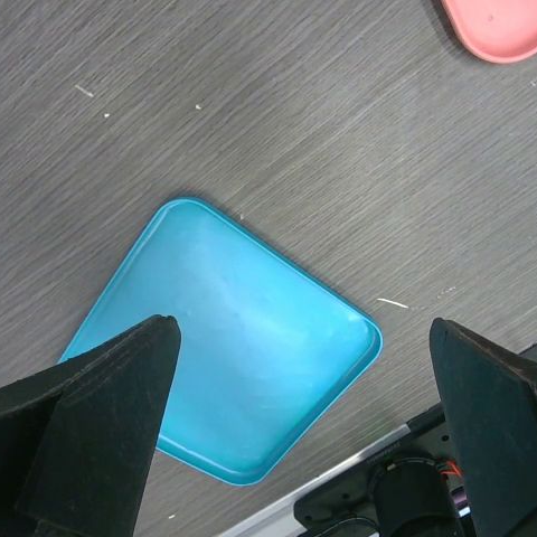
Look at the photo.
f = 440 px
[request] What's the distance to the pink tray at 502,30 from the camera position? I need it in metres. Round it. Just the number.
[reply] 0.26
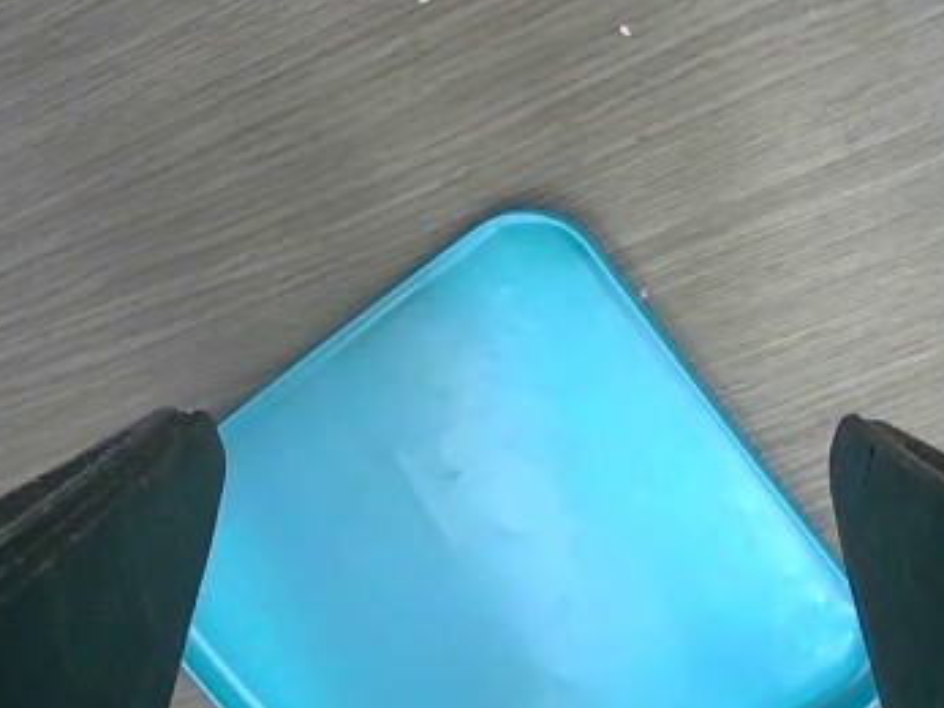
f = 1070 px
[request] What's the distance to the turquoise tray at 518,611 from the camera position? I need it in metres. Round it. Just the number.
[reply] 0.33
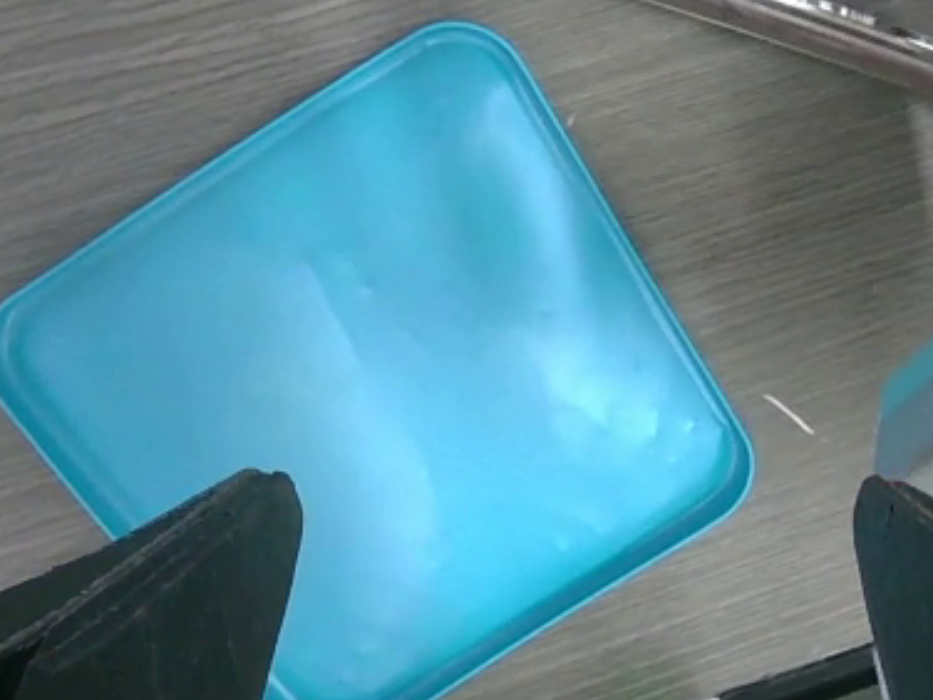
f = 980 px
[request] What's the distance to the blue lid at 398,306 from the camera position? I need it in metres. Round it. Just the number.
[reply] 0.31
